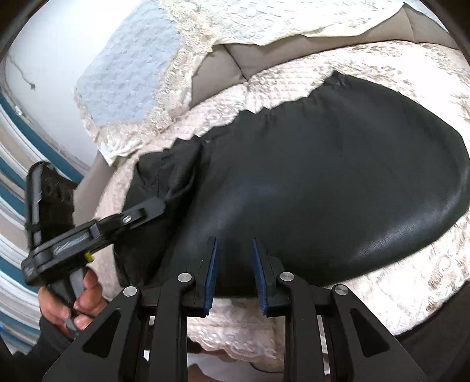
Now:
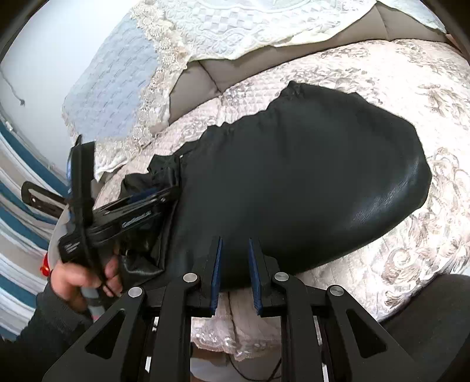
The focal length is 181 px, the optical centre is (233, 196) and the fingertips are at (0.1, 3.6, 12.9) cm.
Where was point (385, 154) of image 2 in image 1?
[438, 160]
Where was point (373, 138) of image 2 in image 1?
[426, 141]
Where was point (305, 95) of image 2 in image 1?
[351, 87]
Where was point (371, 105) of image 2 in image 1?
[419, 106]
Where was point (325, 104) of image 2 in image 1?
[373, 98]
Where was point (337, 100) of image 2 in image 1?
[386, 96]
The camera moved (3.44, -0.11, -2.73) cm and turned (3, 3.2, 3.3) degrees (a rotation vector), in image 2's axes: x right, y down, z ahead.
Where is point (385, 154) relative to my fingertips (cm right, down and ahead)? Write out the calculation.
In image 1: (438, 160)
Lens distortion: too large to triangulate
Depth ≈ 9.9 cm
Right of the camera ≈ 11.7 cm
Down from the camera ≈ -3.2 cm
Offset = (right, down, depth) - fingertips = (11.7, -3.2, 9.9) - (0.1, 3.6, 12.9) = (11.6, -6.8, -3.0) cm
If I closed now, would that point be between the fingertips? no
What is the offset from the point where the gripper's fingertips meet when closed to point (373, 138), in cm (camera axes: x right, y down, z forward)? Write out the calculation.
In image 1: (426, 141)
Lens distortion: too large to triangulate
Depth ≈ 11.2 cm
Right of the camera ≈ 11.7 cm
Down from the camera ≈ -4.8 cm
Offset = (right, down, depth) - fingertips = (11.7, -4.8, 11.2) - (0.1, 3.6, 12.9) = (11.6, -8.4, -1.7) cm
If I closed now, would that point be between the fingertips? no
